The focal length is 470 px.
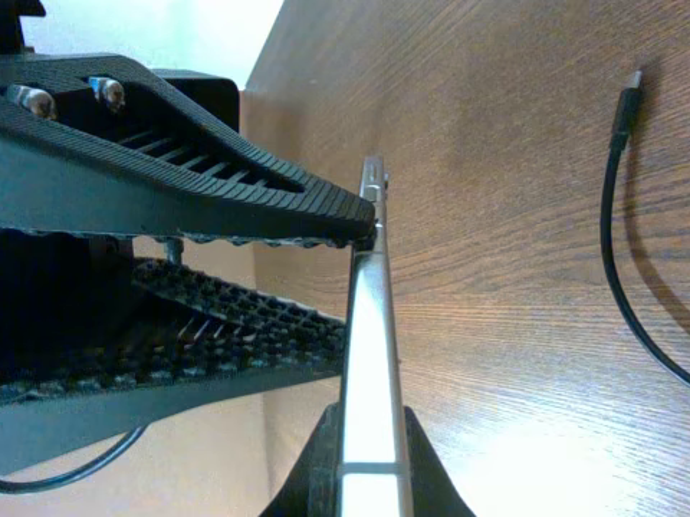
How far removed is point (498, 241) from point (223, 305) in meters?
0.194

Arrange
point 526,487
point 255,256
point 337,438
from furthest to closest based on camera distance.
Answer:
point 255,256, point 526,487, point 337,438

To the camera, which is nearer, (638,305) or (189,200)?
(189,200)

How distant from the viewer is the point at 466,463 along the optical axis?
1.014ft

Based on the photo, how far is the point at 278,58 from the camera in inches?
27.92

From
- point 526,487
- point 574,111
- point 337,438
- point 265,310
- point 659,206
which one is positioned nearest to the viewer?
point 337,438

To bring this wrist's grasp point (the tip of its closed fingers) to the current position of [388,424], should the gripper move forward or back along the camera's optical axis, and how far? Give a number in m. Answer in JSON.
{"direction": "back", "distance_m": 0.029}

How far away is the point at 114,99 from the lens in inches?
4.09

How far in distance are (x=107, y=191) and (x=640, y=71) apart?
208mm

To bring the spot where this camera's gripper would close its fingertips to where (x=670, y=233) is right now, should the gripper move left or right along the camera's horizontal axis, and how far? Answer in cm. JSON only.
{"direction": "right", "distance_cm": 12.4}

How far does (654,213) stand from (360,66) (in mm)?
326

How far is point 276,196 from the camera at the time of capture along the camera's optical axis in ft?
0.297

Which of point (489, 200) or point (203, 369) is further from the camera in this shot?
point (489, 200)

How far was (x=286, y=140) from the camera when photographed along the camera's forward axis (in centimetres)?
67.6

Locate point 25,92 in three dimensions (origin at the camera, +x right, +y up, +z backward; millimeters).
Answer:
(-53, 28, -81)

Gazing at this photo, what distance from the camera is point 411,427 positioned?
0.081 metres

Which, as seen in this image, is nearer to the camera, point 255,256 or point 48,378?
point 48,378

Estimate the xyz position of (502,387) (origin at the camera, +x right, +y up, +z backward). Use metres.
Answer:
(0.094, -0.077, -0.273)

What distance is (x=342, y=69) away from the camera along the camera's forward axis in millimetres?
483

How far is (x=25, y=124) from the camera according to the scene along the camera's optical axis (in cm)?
7.4

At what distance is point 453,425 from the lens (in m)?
0.320

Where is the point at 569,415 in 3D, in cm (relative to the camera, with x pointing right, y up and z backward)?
(11.3, -7.9, -22.7)

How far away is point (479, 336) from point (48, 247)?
23.9cm

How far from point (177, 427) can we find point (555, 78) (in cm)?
80.2

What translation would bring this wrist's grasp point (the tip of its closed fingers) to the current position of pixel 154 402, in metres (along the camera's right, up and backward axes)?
(-0.046, 0.004, -0.006)

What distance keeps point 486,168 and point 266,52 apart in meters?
0.607

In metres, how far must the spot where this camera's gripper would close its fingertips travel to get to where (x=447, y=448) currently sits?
0.264
